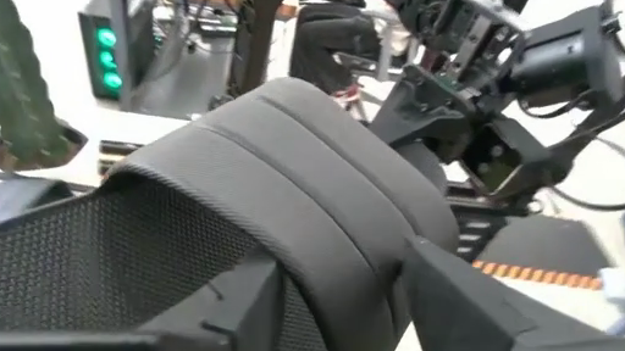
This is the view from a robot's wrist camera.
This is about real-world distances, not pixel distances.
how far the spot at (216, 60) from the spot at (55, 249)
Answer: Around 2.793 m
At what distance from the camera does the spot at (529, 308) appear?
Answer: Around 0.065 m
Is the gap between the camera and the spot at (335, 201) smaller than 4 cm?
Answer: No
